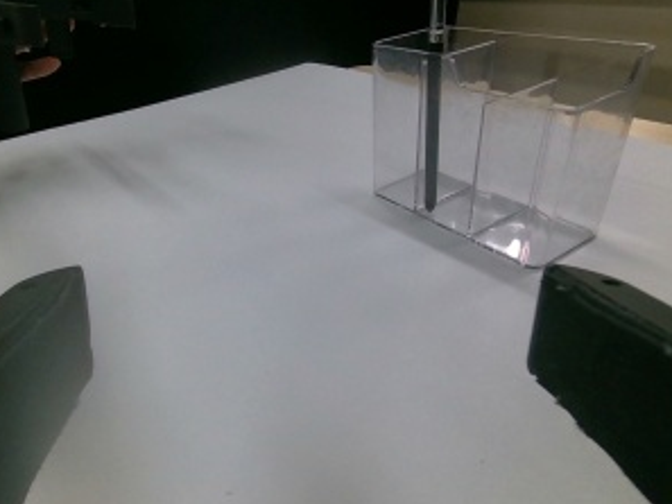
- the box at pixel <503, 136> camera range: 24 cm.
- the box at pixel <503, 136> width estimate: 13 cm.
